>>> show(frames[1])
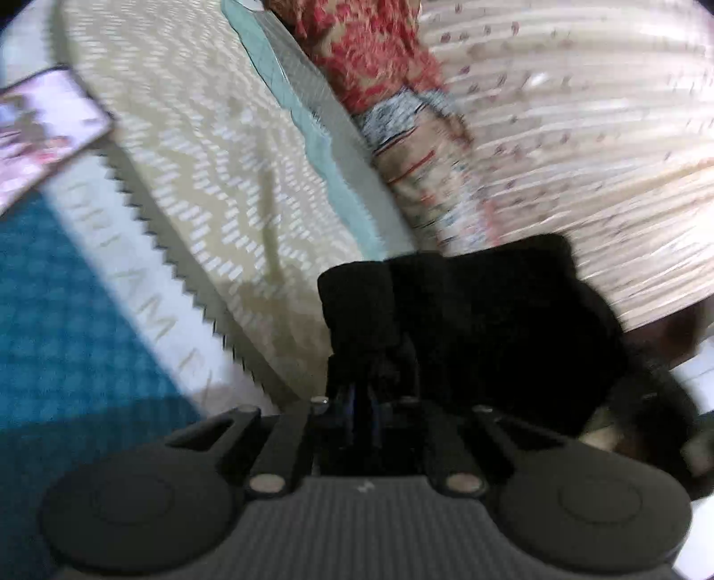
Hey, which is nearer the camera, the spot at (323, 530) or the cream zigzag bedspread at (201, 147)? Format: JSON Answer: {"estimate": "spot at (323, 530)"}
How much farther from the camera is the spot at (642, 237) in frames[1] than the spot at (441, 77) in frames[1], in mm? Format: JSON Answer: {"estimate_mm": 388}
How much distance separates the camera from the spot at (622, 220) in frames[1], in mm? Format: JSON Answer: {"estimate_mm": 1119}
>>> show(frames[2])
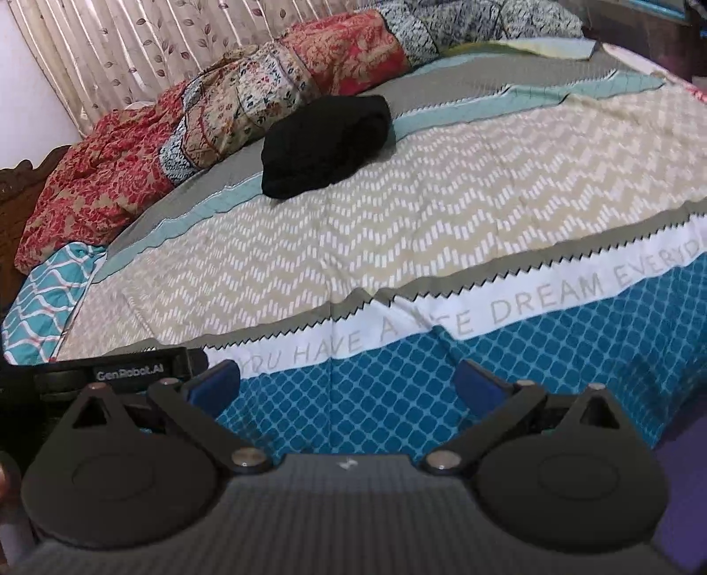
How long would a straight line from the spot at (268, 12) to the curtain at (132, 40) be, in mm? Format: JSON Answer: {"estimate_mm": 589}
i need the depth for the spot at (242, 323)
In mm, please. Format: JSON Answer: {"estimate_mm": 313}
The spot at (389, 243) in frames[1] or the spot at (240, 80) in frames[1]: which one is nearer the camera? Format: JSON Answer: {"estimate": "spot at (240, 80) in frames[1]"}
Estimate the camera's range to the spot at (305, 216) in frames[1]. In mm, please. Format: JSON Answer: {"estimate_mm": 271}
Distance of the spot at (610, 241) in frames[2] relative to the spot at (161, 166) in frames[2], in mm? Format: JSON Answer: {"estimate_mm": 848}
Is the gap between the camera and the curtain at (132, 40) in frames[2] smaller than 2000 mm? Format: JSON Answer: {"estimate": true}
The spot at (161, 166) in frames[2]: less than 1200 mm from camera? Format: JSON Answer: {"estimate": true}
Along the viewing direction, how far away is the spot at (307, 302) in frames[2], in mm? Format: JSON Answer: {"estimate_mm": 293}
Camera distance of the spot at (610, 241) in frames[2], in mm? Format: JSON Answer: {"estimate_mm": 191}
